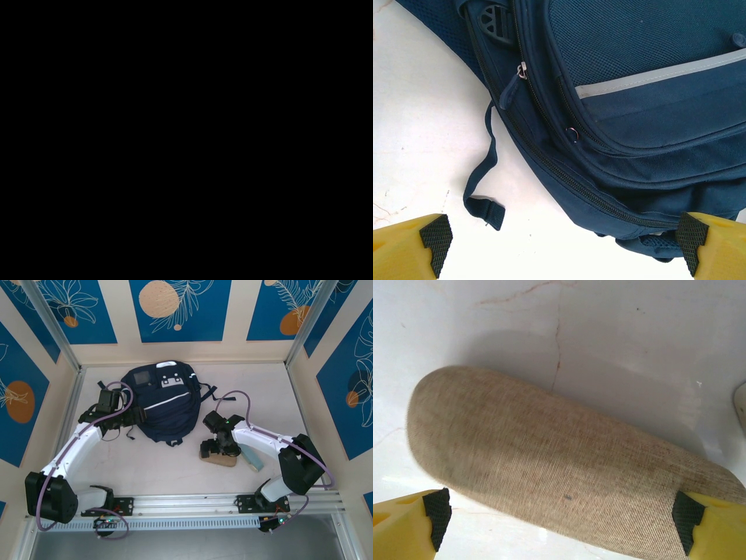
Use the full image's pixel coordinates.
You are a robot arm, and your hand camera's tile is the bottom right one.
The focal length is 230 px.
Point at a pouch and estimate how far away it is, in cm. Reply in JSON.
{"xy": [548, 467], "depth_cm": 9.7}
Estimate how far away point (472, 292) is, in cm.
9.9
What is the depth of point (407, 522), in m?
0.070
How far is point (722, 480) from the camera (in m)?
0.102
